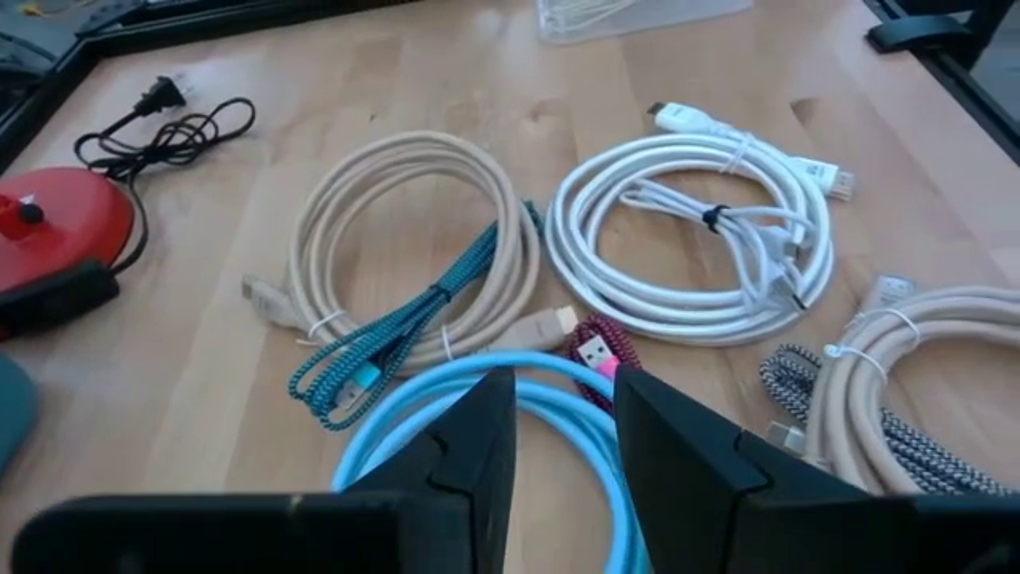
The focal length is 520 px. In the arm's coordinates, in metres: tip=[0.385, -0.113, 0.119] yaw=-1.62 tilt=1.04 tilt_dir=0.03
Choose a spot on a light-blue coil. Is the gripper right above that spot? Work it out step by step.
Light-blue coil: pixel (568, 418)
Spot straight below the gripper: (579, 538)
Offset right in the image ≈ -0.001 m
Offset up in the image ≈ 0.044 m
Image right, in the arm's axes = (cos(yaw), sin(yaw)) = (cos(-1.62), sin(-1.62)) = (-0.049, -0.999)
Image up, in the arm's axes = (-sin(yaw), cos(yaw)) = (0.999, -0.049)
Move = offset right · image right + offset up · image up = -0.001 · (-0.049, -0.999) + 0.044 · (0.999, -0.049) = (0.044, -0.001) m
New position = tip + move = (0.385, -0.113) + (0.044, -0.001) = (0.429, -0.114) m
Length of the move = √(0.044² + (-0.001)²) = 0.044 m
Lined up (within 0.02 m)? 0.044 ≥ 0.02, so no
